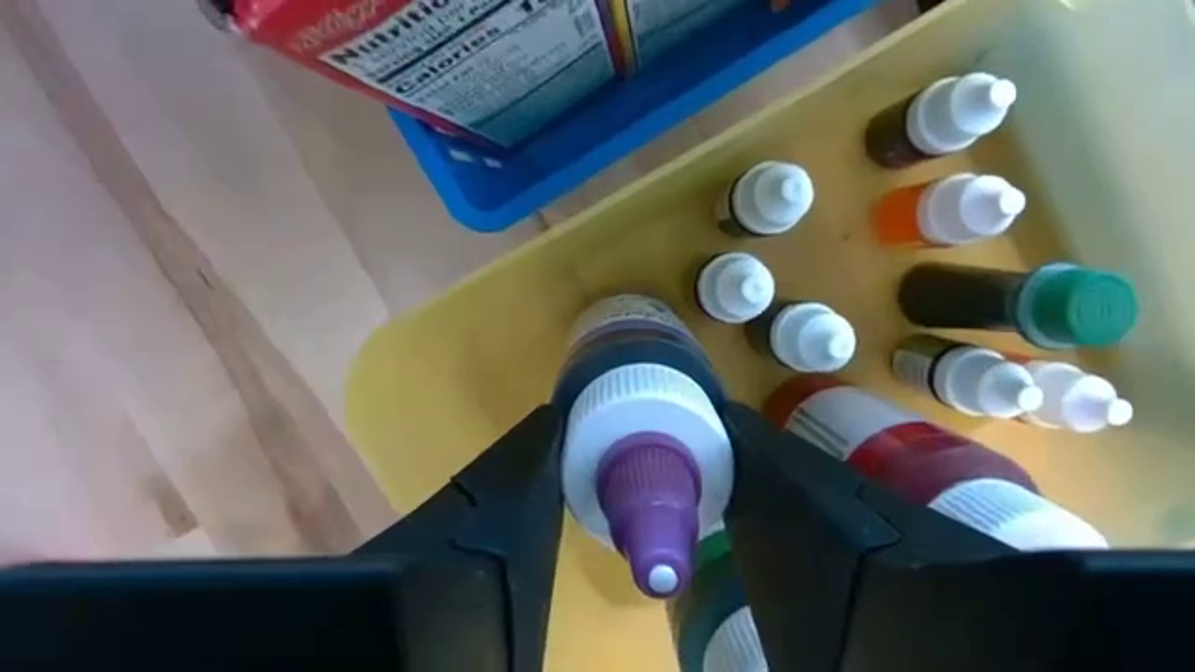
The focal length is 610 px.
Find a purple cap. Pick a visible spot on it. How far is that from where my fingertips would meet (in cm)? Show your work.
Where the fingertips would meet: pixel (651, 439), depth: about 10.9 cm
Purple cap: pixel (650, 501), depth: about 7.7 cm
Forward = object depth - fingertip depth = 7.7 - 10.9 = -3.2 cm
Right of the fingertips: about -0.3 cm
Down from the fingertips: about 0.2 cm
Straight-line distance = sqrt(forward^2 + right^2 + down^2) = sqrt((-3.2)^2 + (-0.3)^2 + 0.2^2) = 3.2 cm
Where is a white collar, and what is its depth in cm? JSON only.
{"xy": [635, 402], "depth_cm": 8.7}
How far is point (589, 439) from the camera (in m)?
0.09
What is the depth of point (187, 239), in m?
0.18
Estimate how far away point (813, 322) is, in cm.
14.7
